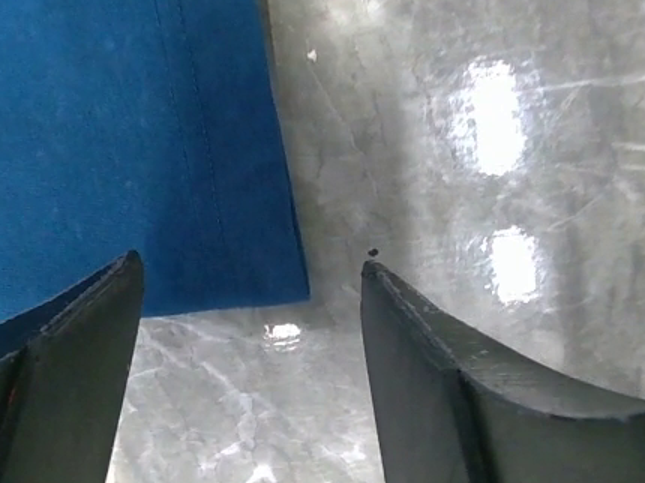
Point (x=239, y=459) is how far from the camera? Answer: 0.184m
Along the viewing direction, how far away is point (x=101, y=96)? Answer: 0.148m
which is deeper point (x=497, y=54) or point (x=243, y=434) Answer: point (x=243, y=434)
